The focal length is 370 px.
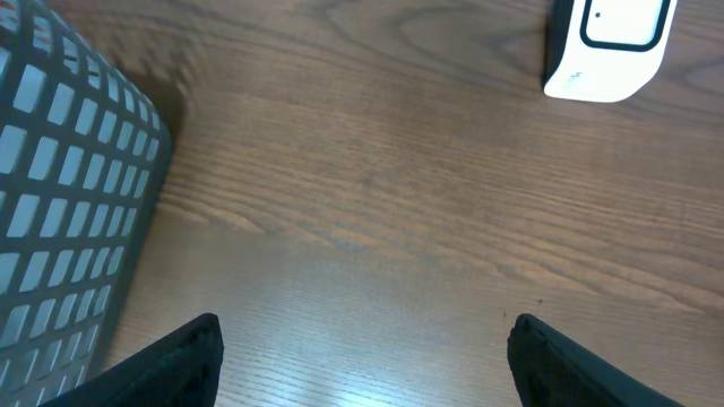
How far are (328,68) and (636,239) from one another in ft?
1.214

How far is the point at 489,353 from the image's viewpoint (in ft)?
1.194

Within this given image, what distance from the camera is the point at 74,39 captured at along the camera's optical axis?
239 mm

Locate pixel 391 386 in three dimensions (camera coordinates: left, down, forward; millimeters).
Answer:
(-27, 181, 362)

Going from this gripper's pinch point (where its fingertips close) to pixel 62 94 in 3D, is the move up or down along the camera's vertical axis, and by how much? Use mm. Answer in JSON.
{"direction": "up", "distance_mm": 102}

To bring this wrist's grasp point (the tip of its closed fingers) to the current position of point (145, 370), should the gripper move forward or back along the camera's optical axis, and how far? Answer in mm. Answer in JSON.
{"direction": "back", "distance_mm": 31}

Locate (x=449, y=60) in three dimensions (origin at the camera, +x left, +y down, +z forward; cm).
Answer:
(-9.3, -15.7, 40.1)

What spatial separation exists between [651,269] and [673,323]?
0.056m

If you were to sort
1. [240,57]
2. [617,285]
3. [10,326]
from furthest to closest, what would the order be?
[240,57]
[617,285]
[10,326]

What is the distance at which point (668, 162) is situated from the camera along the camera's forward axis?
0.383 meters

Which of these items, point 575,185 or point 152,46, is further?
point 152,46

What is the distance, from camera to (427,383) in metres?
0.362

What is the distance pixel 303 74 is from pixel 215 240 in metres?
0.202

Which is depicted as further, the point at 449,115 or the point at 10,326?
the point at 449,115

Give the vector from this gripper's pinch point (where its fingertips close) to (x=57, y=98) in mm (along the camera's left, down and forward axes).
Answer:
(188, -98, 128)

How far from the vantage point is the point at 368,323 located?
1.212 ft

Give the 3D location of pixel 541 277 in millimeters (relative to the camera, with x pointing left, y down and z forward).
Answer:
(-179, 75, 372)

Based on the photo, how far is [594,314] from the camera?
366 mm

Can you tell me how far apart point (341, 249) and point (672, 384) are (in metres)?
0.352

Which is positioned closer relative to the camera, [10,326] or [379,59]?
[10,326]

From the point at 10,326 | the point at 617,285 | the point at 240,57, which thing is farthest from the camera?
the point at 240,57

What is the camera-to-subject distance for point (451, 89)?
39.7 cm

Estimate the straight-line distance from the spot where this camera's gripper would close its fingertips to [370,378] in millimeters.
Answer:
302

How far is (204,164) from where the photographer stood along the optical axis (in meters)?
0.392

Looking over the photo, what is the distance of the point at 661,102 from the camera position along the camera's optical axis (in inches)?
15.39

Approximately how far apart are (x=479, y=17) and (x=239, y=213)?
1.111 feet

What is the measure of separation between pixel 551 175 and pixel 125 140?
0.401 m
